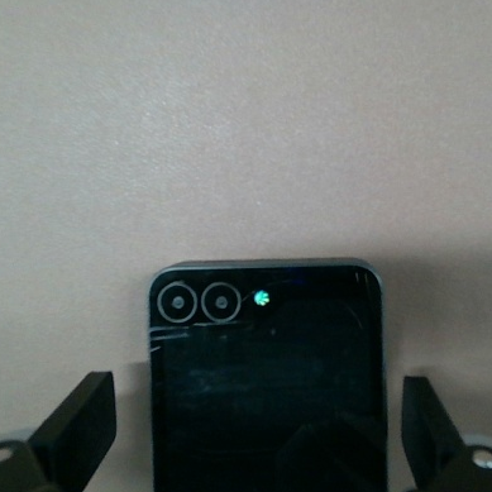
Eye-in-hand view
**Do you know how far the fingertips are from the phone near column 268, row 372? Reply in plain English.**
Close to 1.9 cm.

